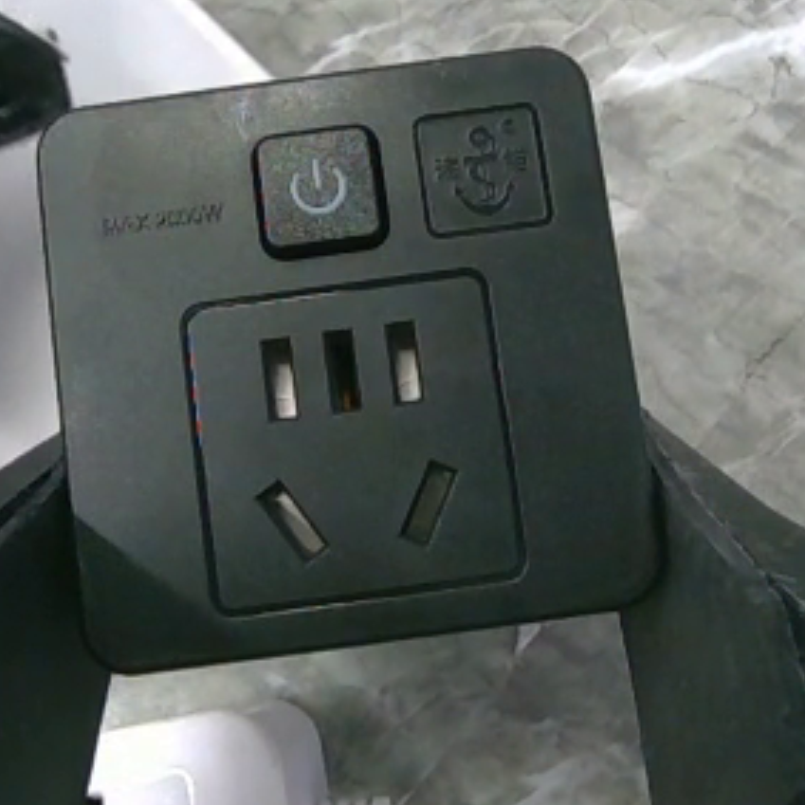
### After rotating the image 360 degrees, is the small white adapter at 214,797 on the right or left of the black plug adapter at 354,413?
left

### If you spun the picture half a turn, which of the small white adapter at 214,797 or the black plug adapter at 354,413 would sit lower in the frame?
the black plug adapter

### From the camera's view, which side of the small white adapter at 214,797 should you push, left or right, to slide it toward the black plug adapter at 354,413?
left

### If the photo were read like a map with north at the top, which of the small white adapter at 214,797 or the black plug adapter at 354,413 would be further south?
the small white adapter

